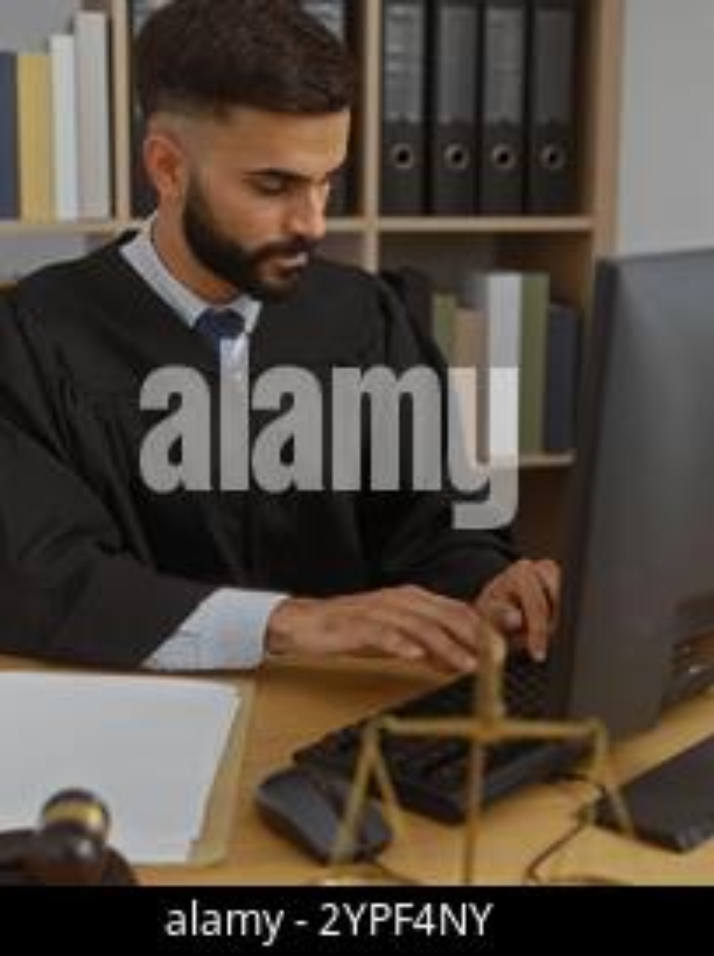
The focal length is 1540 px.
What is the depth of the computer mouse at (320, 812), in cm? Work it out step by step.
Edge pixels: (266, 777), (382, 853)
Physical span ≈ 9.5 cm
Span in pixels = √((382 − 266)² + (853 − 777)²) = 139 px
Distance = focal length × physical span ÷ span in pixels = 1540 × 9.5 ÷ 139 = 105.3 cm
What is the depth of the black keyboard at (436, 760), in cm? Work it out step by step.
Edge pixels: (306, 766), (548, 666)
Physical span ≈ 19.4 cm
Span in pixels = √((548 − 306)² + (766 − 666)²) = 262 px
Distance = focal length × physical span ÷ span in pixels = 1540 × 19.4 ÷ 262 = 114.0 cm
